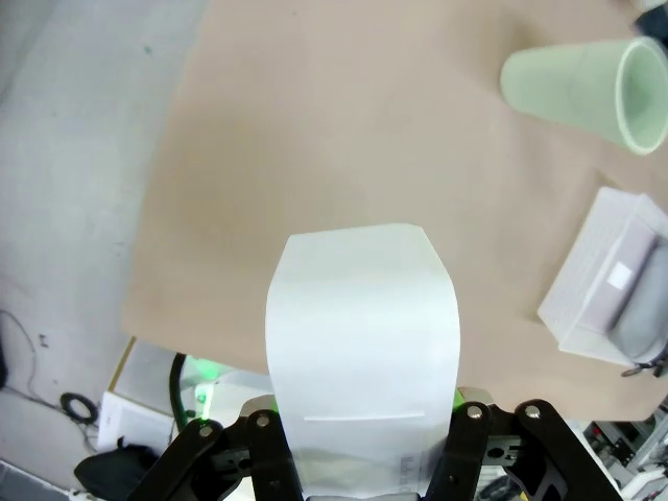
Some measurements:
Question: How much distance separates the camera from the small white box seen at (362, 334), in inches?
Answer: 3.3

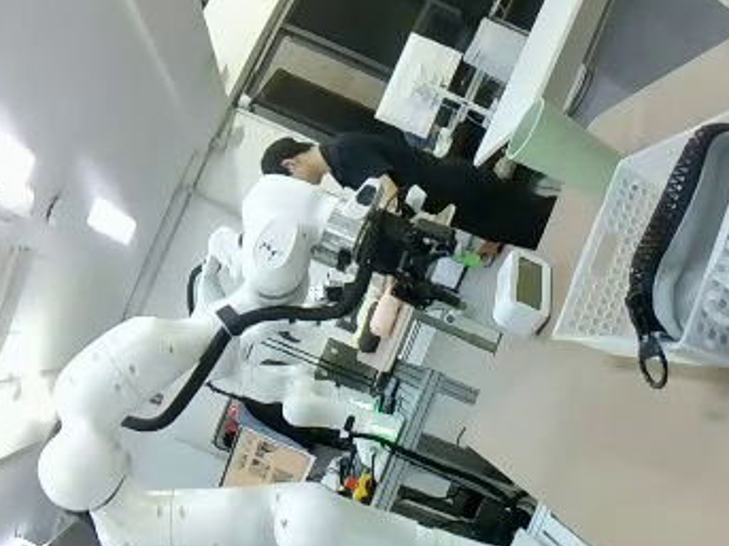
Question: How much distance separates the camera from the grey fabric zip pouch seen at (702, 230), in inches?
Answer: 21.9

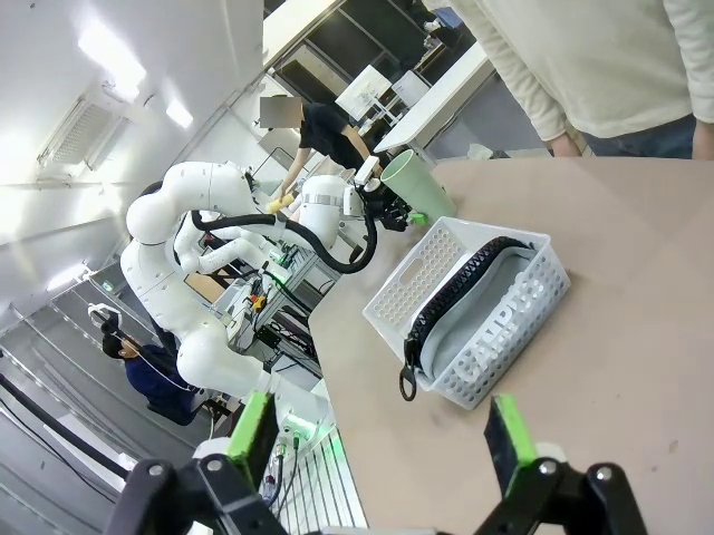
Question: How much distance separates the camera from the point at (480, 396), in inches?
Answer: 16.9

